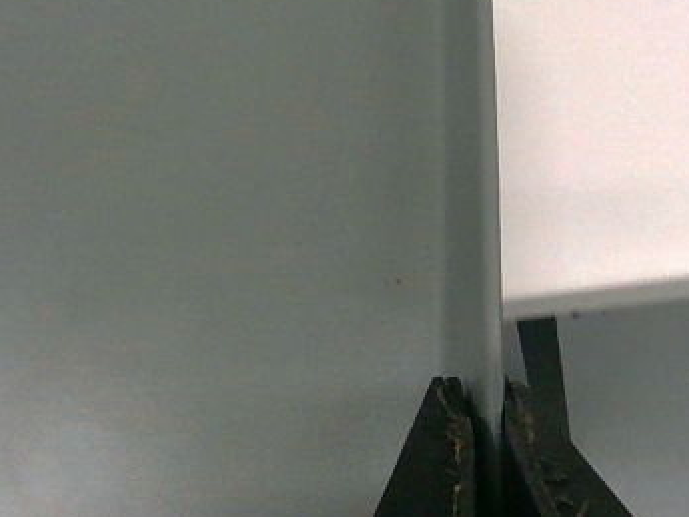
Query: What's the camera depth reading for the tray near column 100, row 130?
Result: 139 millimeters.
Query: If I'm looking through this camera, how far away is the point at column 292, row 468?
Result: 110 millimeters.
Query: How much distance lies between the tray near column 100, row 130 and the point at column 682, row 202, point to point?
Result: 156 millimeters.
Query: what is distance between the point at column 38, row 294 and the point at column 200, row 220
Result: 28 millimeters.
